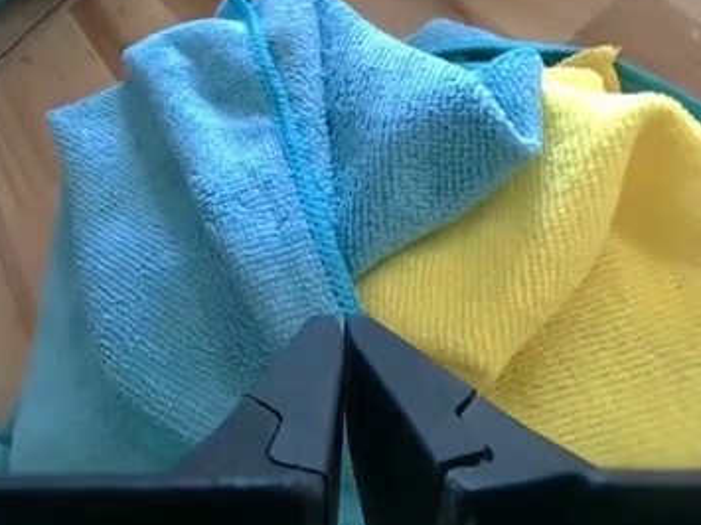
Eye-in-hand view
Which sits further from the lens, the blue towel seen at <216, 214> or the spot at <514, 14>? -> That would be the spot at <514, 14>.
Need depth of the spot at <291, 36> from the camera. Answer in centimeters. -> Around 19.1 cm.
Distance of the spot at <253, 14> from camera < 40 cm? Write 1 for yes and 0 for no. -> 1
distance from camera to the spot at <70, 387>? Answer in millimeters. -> It's 187 mm away.
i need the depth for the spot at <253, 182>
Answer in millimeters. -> Close to 164 mm.
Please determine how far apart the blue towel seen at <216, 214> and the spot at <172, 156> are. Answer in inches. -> Around 1.4 in.
